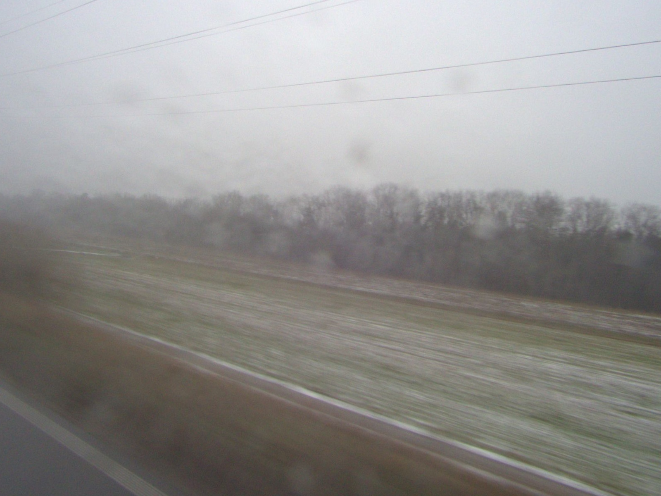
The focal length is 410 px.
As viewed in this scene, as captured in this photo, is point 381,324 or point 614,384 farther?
point 381,324

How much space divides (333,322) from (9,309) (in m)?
23.8

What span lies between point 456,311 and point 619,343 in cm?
1550

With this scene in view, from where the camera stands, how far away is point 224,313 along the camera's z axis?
27.8m

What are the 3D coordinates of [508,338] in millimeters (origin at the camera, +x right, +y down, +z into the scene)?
(13926, 6802, 31627)

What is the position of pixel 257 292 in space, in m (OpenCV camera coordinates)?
(-7.46, 4.43, 41.73)

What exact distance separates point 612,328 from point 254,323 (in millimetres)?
43394

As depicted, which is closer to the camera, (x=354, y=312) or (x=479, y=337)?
(x=479, y=337)

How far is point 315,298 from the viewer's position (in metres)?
43.2

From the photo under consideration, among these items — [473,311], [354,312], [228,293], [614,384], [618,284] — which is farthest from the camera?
[618,284]

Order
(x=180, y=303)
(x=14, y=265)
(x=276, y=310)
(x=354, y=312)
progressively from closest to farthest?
(x=14, y=265), (x=180, y=303), (x=276, y=310), (x=354, y=312)

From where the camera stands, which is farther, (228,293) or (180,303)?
(228,293)

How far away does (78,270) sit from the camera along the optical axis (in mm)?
12765

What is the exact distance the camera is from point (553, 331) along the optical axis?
39881 mm

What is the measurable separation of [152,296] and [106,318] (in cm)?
926

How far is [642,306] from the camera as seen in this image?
76.5 m

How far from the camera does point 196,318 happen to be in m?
25.1

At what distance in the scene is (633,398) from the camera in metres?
18.8

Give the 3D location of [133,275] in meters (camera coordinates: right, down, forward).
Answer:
(-20.11, 2.77, 41.61)

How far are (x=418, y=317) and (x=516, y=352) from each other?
11447mm

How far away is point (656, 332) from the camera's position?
4628 centimetres

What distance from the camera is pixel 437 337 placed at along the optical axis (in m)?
28.6

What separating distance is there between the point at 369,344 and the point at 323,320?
6.87m
